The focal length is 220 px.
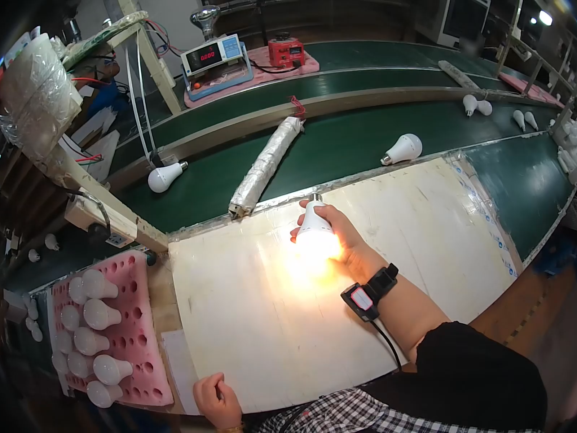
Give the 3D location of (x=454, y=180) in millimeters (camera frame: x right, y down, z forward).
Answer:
(437, -96, 457)

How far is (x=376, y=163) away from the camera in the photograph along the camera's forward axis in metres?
0.549

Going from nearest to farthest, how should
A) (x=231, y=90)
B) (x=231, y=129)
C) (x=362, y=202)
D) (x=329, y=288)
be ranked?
(x=329, y=288)
(x=362, y=202)
(x=231, y=129)
(x=231, y=90)

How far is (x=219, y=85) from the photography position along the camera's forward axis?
0.697m

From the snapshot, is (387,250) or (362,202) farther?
(362,202)

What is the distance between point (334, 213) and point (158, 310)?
0.422m

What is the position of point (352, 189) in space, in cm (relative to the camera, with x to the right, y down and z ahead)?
(14.1, -6.0, 47.5)

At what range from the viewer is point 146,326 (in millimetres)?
357

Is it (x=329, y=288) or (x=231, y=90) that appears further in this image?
(x=231, y=90)

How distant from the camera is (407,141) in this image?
0.459 meters

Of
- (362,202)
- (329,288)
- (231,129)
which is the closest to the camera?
(329,288)

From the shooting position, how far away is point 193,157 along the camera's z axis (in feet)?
1.898

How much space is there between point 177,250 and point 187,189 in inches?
7.41

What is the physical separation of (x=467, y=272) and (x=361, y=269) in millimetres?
270

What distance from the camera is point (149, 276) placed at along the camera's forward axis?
0.436 m

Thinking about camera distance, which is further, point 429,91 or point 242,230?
point 429,91

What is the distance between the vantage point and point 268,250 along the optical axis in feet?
1.432

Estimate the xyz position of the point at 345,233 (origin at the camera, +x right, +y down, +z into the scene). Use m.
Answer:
(0.094, 0.028, 0.355)

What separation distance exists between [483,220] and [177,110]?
3.513 feet

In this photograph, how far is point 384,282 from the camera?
32.2 centimetres

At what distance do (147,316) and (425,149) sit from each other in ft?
2.658

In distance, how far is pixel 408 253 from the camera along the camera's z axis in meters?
0.398

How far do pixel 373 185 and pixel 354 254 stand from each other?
195 millimetres
